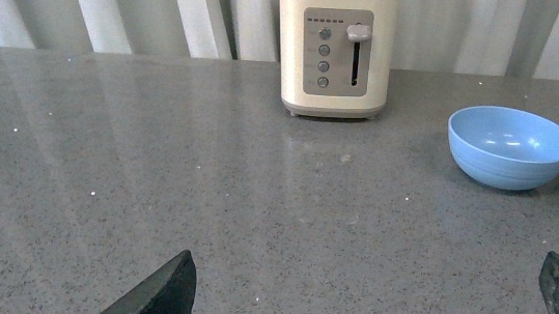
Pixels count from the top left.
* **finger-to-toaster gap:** 44.5 centimeters.
